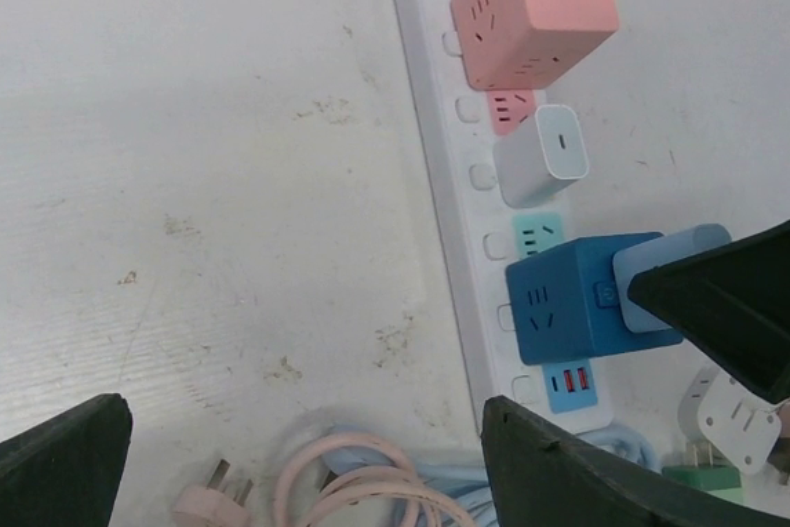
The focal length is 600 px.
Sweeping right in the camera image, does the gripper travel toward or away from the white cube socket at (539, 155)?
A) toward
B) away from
A
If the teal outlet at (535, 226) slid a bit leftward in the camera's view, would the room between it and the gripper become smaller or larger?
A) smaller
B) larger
A
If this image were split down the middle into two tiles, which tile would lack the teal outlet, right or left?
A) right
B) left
B
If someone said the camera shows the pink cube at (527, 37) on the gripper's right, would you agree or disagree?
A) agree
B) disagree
A
